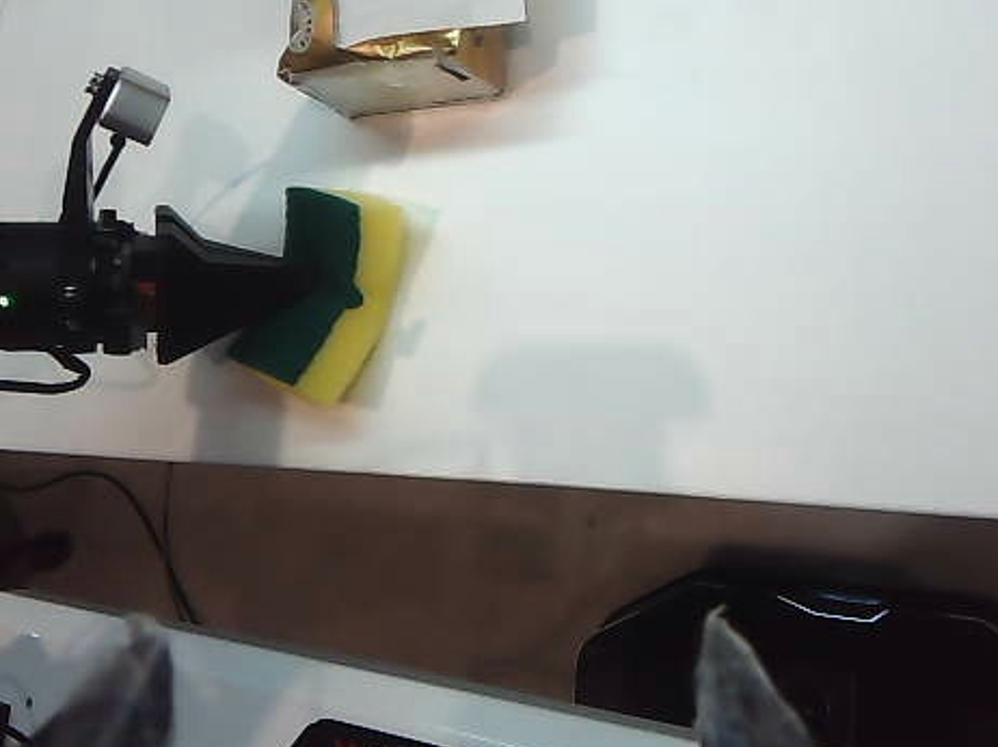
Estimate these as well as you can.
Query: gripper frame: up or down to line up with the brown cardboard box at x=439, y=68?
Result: down
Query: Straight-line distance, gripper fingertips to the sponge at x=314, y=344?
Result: 387 millimetres
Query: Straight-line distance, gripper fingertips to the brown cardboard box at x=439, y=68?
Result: 359 millimetres
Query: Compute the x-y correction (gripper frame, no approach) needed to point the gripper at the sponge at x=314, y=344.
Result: 102 millimetres left, then 201 millimetres down
